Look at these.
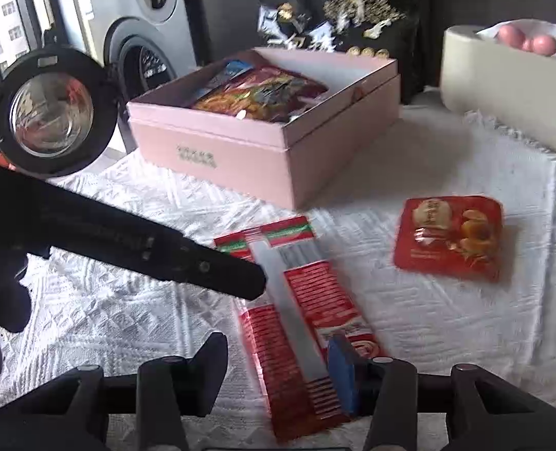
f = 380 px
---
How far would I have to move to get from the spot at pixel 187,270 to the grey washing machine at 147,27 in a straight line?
99.9 centimetres
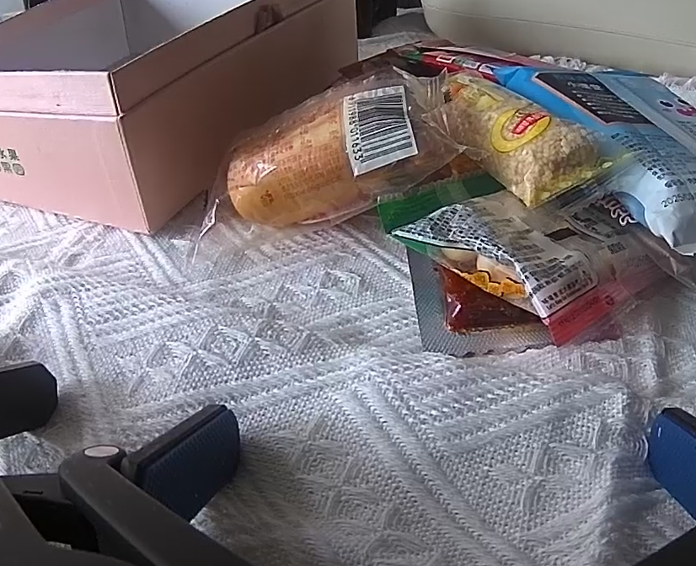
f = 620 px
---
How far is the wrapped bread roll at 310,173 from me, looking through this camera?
20.7 centimetres
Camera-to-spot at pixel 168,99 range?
22.9 centimetres
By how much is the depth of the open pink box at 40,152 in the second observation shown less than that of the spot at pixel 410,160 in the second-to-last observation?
8.5 centimetres
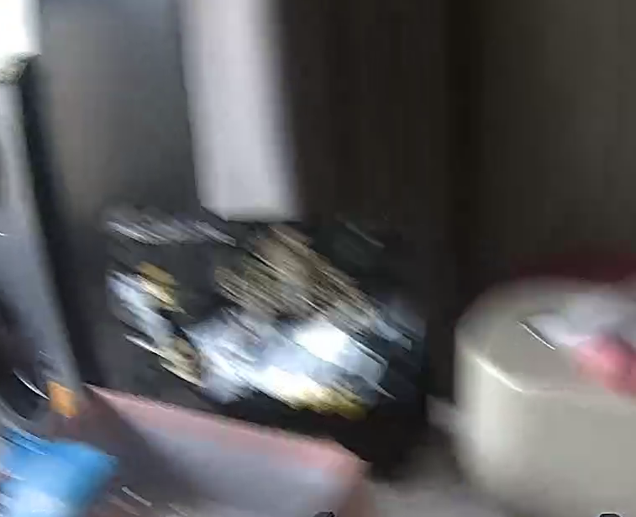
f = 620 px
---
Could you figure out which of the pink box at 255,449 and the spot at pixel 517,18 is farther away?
The spot at pixel 517,18
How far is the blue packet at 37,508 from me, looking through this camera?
27.1 centimetres
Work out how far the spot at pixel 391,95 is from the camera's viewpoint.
57.9 centimetres
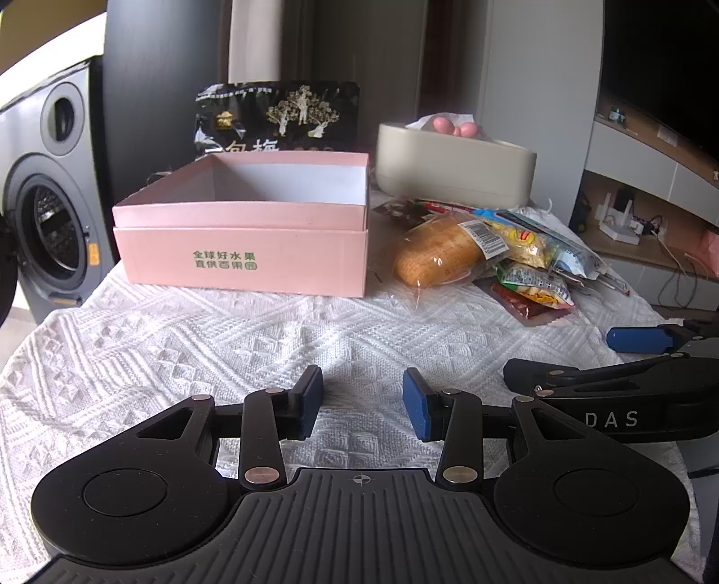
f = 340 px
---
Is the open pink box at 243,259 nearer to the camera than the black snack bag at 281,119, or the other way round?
The open pink box
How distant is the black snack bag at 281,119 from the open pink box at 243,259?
28.5 centimetres
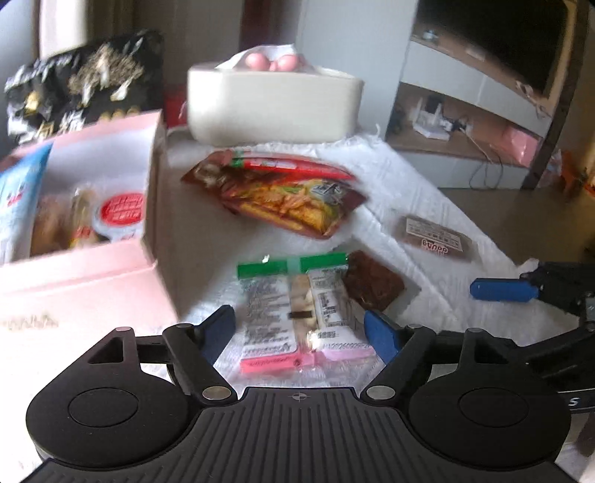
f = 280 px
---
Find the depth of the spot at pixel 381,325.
11.0 centimetres
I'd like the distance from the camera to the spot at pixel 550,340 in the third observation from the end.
29.8 centimetres
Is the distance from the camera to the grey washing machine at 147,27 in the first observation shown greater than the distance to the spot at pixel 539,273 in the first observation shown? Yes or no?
Yes
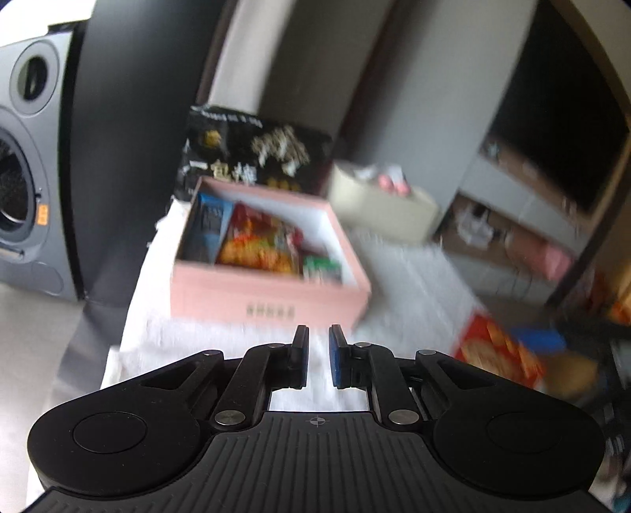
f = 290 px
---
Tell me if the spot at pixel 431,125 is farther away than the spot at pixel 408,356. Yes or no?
Yes
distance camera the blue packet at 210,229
31.6 centimetres
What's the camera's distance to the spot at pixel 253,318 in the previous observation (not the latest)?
14.1 centimetres
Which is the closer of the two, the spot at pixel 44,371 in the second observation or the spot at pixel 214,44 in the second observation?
The spot at pixel 44,371 in the second observation
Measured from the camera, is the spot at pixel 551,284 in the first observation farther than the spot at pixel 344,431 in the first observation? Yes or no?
Yes
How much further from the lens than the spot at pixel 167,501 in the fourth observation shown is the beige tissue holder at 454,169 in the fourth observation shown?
37.1 centimetres
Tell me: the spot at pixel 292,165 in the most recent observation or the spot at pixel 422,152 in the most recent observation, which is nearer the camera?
The spot at pixel 292,165 in the most recent observation
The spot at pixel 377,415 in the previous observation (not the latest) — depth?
5.4 centimetres
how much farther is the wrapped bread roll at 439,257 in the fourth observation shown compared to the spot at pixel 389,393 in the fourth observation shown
7.5 centimetres
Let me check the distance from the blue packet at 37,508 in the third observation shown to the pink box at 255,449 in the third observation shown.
11.8 centimetres
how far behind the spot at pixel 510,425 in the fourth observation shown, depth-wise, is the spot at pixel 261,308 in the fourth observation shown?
13.4 centimetres
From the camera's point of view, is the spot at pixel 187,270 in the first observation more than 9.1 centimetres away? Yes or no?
Yes
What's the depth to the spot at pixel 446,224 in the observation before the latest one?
26.7 centimetres
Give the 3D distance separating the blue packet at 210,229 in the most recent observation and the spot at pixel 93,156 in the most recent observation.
48.9 centimetres
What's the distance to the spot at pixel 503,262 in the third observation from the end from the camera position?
24.2 centimetres
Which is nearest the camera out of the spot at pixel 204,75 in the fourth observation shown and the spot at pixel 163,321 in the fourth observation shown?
The spot at pixel 163,321 in the fourth observation shown
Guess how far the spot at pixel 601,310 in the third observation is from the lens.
28.7 centimetres
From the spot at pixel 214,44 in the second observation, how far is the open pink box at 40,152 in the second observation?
8.7 centimetres
